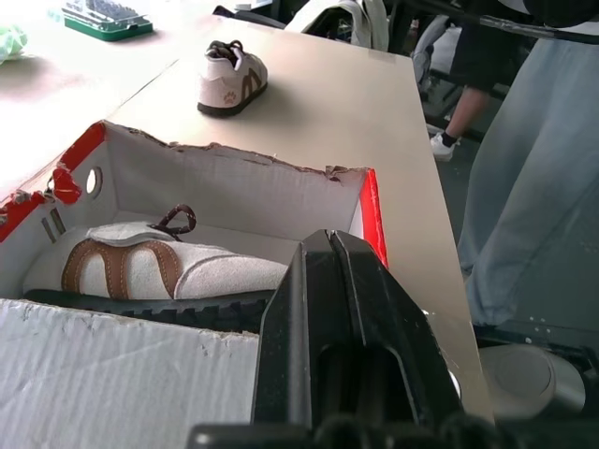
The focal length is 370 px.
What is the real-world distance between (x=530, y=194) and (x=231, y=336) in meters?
0.98

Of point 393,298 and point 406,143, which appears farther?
point 406,143

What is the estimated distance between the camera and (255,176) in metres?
0.25

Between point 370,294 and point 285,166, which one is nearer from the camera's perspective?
point 370,294

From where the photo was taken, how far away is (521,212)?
0.94 meters

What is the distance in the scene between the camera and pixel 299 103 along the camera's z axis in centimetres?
48.6

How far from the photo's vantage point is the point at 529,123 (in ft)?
2.94

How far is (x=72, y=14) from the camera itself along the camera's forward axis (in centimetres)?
55.2

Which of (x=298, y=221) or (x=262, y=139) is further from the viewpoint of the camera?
(x=262, y=139)

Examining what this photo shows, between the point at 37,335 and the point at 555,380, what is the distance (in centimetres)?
45.9

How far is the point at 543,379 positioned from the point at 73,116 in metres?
0.57

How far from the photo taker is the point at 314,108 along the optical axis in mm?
481

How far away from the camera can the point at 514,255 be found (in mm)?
1005

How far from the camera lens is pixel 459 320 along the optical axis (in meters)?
0.27

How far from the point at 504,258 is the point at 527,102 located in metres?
0.42

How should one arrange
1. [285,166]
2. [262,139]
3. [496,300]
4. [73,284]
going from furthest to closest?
1. [496,300]
2. [262,139]
3. [285,166]
4. [73,284]

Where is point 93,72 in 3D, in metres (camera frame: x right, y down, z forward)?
(-0.262, -0.197, 0.466)

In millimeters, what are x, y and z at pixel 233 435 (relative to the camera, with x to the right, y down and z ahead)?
(-9, 29, 50)

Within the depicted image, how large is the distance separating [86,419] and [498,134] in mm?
1116

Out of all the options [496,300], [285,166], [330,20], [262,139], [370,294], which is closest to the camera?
[370,294]

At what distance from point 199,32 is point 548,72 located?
2.496 ft

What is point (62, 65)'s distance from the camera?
1.532 feet

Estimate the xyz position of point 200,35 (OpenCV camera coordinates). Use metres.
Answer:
(-0.170, -0.334, 0.638)
